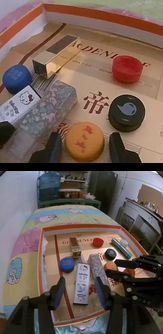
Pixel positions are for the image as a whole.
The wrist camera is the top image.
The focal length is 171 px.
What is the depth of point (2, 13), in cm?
28.5
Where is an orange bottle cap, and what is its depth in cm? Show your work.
Position in the image: (85, 144)
Endpoints: (84, 121), (84, 162)
Apparent size = 162 - 121 = 41 px
True size ≈ 3.0 cm
Distance = focal length · true size / apparent size = 171 · 3.0 / 41 = 12.5 cm
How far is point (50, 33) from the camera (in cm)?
22.7
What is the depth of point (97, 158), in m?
0.123
